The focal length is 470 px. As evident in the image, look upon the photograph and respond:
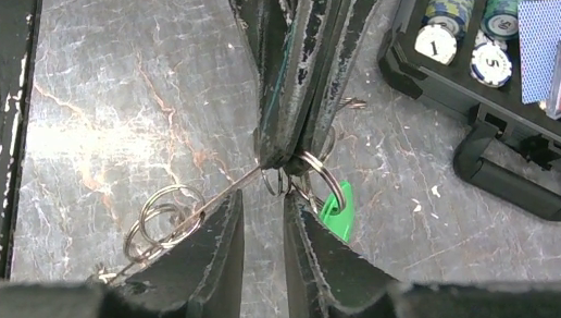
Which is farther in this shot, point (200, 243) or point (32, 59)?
point (32, 59)

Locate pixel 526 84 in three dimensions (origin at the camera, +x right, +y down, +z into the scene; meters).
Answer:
(0.215, -0.065, 0.412)

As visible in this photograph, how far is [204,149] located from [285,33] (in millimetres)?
274

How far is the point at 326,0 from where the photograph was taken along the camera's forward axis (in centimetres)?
11.0

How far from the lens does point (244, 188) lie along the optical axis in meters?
0.390

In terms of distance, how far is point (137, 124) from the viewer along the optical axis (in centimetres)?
38.1

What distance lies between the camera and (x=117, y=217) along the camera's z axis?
1.187 ft

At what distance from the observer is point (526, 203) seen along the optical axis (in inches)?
17.15

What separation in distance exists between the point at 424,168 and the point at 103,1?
0.321 meters

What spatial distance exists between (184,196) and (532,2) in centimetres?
33.8

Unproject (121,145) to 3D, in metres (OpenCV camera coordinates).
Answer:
(-0.128, -0.011, 0.374)

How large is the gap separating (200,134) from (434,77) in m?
0.200

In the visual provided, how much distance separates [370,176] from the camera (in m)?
0.420

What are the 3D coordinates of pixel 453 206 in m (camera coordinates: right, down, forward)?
(0.158, 0.043, 0.433)

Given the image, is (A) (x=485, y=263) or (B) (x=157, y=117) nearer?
(B) (x=157, y=117)

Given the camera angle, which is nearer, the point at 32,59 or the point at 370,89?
the point at 32,59

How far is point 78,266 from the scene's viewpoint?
347 mm

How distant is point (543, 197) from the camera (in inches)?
16.89

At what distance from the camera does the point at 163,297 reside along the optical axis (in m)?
0.070

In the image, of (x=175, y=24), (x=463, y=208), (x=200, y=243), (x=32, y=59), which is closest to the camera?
(x=200, y=243)

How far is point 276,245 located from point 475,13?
0.268m

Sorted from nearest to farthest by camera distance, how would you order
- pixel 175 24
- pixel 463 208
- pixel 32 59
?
pixel 32 59, pixel 175 24, pixel 463 208

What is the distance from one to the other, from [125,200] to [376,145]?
0.222 metres
